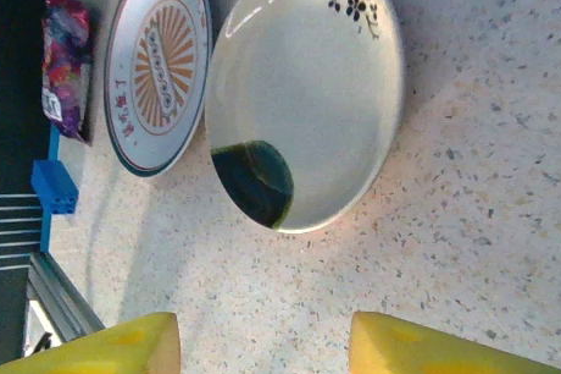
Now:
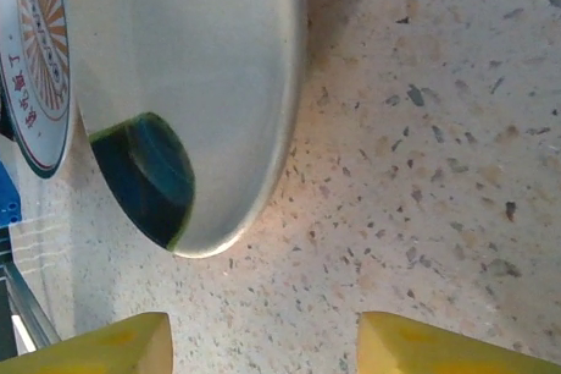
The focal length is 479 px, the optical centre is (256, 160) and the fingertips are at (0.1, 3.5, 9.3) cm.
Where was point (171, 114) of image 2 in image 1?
[280, 144]
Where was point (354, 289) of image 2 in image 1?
[398, 256]
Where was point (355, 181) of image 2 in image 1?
[408, 195]
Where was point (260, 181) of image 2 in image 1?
[353, 194]
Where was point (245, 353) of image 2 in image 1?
[307, 305]
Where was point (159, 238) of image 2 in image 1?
[265, 221]
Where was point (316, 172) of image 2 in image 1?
[384, 189]
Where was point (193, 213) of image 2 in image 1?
[291, 207]
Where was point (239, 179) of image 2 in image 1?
[333, 190]
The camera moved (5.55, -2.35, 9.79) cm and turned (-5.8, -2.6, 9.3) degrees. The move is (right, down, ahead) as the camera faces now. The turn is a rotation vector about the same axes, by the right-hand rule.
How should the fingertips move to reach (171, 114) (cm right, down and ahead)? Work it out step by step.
Same point in image 1: (280, 144)
Lens distortion: small
With the camera's turn undone = (280, 144) rotated by (5.8, 2.6, -9.3) degrees = (295, 90)
Shift in x = 295 - 171 = 124 px
Pixels from centre = 295 - 256 = 39 px
Depth = (focal length · move right - pixels from centre · move ahead) / shift = (479 · 5.55 - 39 · 9.79) / 124 = (2658.45 - 381.81) / 124 = 2276.64 / 124 = 18.4 cm
Right of the camera = (x - centre x) · depth / focal length = (171 - 256) · 18.4 / 479 = -3.3 cm
Down from the camera = (y - centre y) · depth / focal length = (114 - 160) · 18.4 / 479 = -1.8 cm
Offset = (right, down, depth) - fingertips = (-3.3, -1.8, 18.4) - (0.1, 3.5, 9.3) = (-3.4, -5.3, 9.1) cm
Between the fingers? no
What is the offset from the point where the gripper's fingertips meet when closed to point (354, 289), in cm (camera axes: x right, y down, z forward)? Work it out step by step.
Same point in image 1: (398, 256)
Lens distortion: small
With the camera's turn undone = (398, 256) rotated by (5.8, 2.6, -9.3) degrees = (430, 182)
Shift in y = 182 - 289 = -107 px
Pixels from centre = 182 - 160 = 22 px
Depth = (focal length · move down - pixels from centre · move ahead) / shift = (479 · (-2.35) - 22 · 9.79) / (-107) = (-1125.65 - 215.38) / (-107) = -1341.03 / (-107) = 12.5 cm
Right of the camera = (x - centre x) · depth / focal length = (354 - 256) · 12.5 / 479 = 2.6 cm
Down from the camera = (y - centre y) · depth / focal length = (289 - 160) · 12.5 / 479 = 3.4 cm
Offset = (right, down, depth) - fingertips = (2.6, 3.4, 12.5) - (0.1, 3.5, 9.3) = (2.5, -0.1, 3.2) cm
Between the fingers? no
